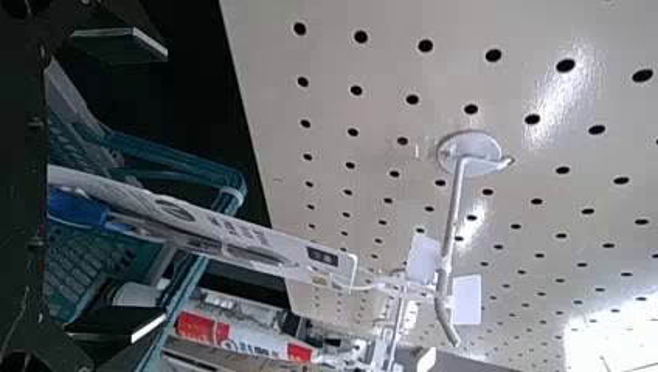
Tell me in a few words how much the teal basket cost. Can't tell from the photo.
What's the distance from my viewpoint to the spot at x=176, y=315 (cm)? 18.1 cm.
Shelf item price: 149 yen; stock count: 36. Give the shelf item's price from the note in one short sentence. The shelf item's price is 149 yen.
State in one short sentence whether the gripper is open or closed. The gripper is open.
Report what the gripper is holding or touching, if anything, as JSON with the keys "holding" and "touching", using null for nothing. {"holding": null, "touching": null}
